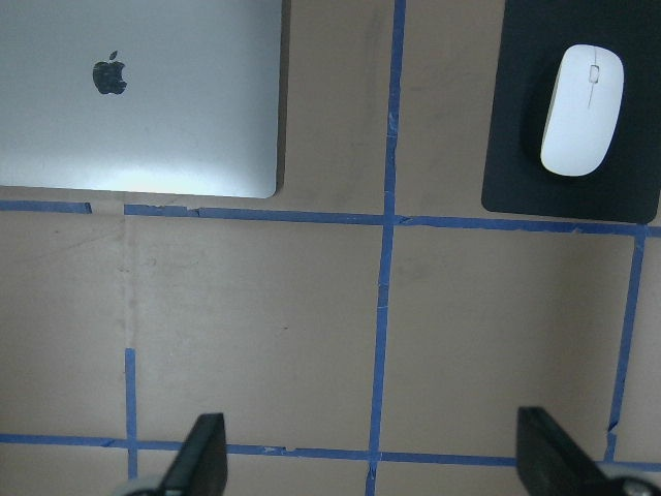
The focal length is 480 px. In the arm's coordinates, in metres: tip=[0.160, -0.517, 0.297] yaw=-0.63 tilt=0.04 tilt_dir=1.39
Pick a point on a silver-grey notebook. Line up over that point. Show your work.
Silver-grey notebook: at (129, 95)
Going straight down, the gripper lands at: (351, 283)
Offset right in the image ≈ -0.197 m
Offset up in the image ≈ 0.177 m
Image right, in the arm's axes = (cos(yaw), sin(yaw)) = (cos(-0.63), sin(-0.63)) = (0.808, -0.589)
Image up, in the arm's axes = (-sin(yaw), cos(yaw)) = (0.589, 0.808)
Move = offset right × image right + offset up × image up = -0.197 × (0.808, -0.589) + 0.177 × (0.589, 0.808) = (-0.055, 0.259) m
Target = tip + move = (0.160, -0.517) + (-0.055, 0.259) = (0.105, -0.258) m
Distance to move = √((-0.055)² + 0.259²) = 0.265 m
Already lined up (within 0.02 m)? 0.265 ≥ 0.02, so no
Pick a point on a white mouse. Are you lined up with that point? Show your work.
White mouse: at (584, 109)
Going straight down, the gripper lands at: (351, 283)
Offset right in the image ≈ 0.201 m
Offset up in the image ≈ 0.154 m
Image right, in the arm's axes = (cos(yaw), sin(yaw)) = (cos(-0.63), sin(-0.63)) = (0.808, -0.589)
Image up, in the arm's axes = (-sin(yaw), cos(yaw)) = (0.589, 0.808)
Move = offset right × image right + offset up × image up = 0.201 × (0.808, -0.589) + 0.154 × (0.589, 0.808) = (0.253, 0.006) m
Target = tip + move = (0.160, -0.517) + (0.253, 0.006) = (0.413, -0.511) m
Distance to move = √(0.253² + 0.006²) = 0.253 m
Lined up (within 0.02 m)? 0.253 ≥ 0.02, so no
